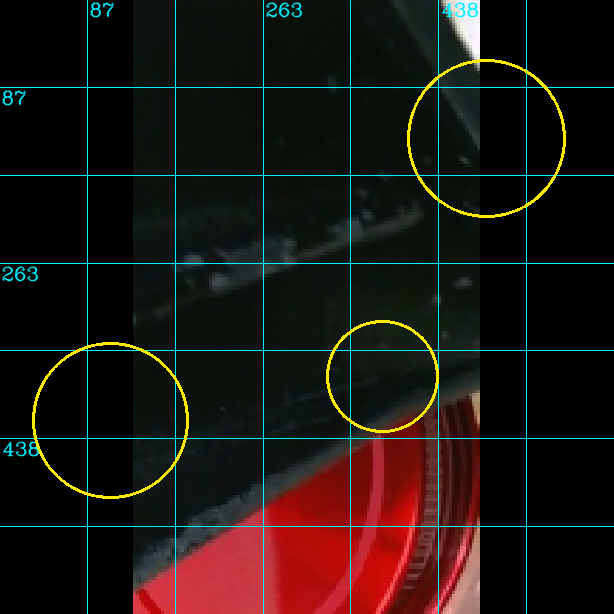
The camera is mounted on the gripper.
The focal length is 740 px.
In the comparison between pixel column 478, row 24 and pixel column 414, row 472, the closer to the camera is pixel column 414, row 472.
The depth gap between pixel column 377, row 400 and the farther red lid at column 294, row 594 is 2.1 cm.
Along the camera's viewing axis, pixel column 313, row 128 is 5.6 cm out.
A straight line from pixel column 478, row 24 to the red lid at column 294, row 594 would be 22.6 cm long.
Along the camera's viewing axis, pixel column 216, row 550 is 9.4 cm out.
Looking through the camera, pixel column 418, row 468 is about 8.4 cm away.
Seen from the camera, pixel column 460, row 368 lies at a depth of 6.9 cm.
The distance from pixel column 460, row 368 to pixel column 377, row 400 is 0.9 cm.
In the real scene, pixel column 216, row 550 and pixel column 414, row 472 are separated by 3.0 cm, point to point.
